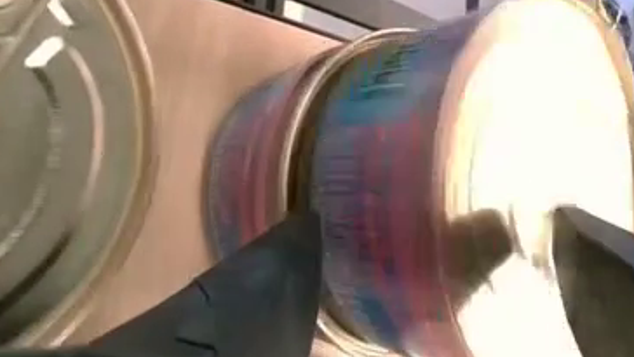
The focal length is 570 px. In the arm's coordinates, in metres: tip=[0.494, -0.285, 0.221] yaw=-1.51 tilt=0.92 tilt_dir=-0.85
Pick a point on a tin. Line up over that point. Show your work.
Tin: pixel (521, 187)
Going straight down, the gripper lands at: (450, 232)
Error right in the image ~ 0.008 m
Error up in the image ~ 0.009 m
Image right, in the arm's axes = (cos(yaw), sin(yaw)) = (cos(-1.51), sin(-1.51)) = (0.061, -0.998)
Image up, in the arm's axes = (-sin(yaw), cos(yaw)) = (0.998, 0.061)
Move = error right * image right + error up * image up = 0.008 * (0.061, -0.998) + 0.009 * (0.998, 0.061) = (0.009, -0.007) m
Goal = tip + move = (0.494, -0.285) + (0.009, -0.007) = (0.503, -0.292) m
Distance to move = sqrt(0.009**2 + (-0.007)**2) = 0.011 m
Lined up before moving (within 0.02 m)? 0.011 < 0.02, so yes
